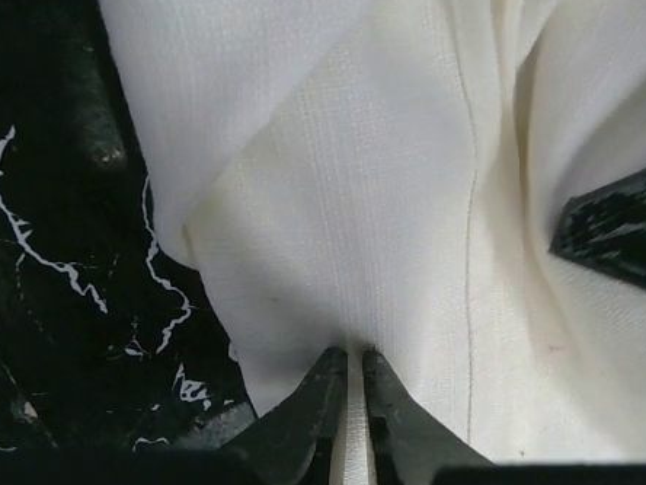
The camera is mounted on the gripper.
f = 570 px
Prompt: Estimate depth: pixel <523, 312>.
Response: 0.175 m

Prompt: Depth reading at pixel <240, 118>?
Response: 0.126 m

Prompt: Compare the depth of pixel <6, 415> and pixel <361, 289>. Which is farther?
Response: pixel <361, 289>

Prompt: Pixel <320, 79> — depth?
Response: 0.132 m

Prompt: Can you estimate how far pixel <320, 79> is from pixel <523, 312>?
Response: 0.097 m

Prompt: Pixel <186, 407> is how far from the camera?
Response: 0.138 m

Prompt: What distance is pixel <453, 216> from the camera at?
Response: 0.158 m

